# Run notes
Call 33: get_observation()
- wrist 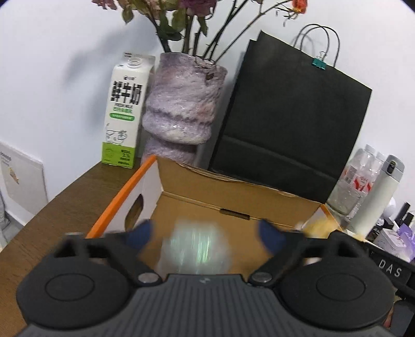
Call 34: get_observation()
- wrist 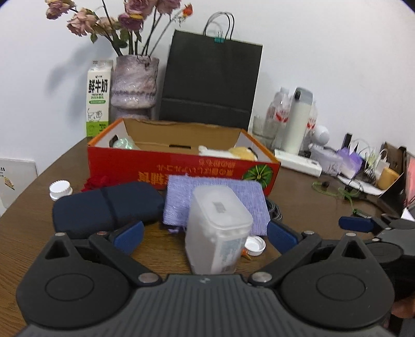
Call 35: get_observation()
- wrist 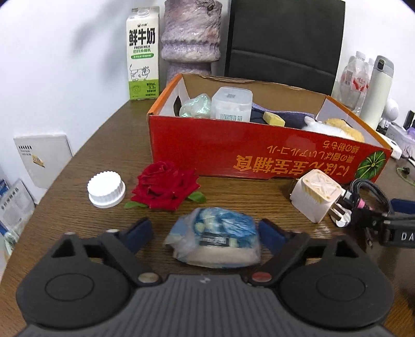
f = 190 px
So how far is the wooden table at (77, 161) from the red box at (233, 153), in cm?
21.3

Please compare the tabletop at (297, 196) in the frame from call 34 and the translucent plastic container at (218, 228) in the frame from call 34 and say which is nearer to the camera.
translucent plastic container

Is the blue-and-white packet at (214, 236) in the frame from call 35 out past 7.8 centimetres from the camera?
Yes

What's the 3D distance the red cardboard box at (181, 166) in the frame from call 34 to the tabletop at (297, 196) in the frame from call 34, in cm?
25.5

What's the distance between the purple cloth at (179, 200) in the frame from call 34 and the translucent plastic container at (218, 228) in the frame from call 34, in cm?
10.6

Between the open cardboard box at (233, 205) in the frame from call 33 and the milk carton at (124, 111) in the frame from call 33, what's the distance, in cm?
26.9

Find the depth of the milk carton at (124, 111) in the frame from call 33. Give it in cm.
33.4

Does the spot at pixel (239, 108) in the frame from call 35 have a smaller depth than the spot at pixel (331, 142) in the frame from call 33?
Yes

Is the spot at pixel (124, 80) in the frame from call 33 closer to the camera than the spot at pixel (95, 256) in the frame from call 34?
No

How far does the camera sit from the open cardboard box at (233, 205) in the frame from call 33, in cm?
34.4

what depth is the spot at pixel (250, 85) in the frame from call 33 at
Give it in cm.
29.1

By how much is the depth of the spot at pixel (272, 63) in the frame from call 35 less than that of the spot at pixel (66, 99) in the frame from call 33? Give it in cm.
7.7

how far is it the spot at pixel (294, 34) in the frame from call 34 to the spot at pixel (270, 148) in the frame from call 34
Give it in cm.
45.4

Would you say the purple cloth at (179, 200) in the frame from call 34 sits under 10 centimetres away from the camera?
No

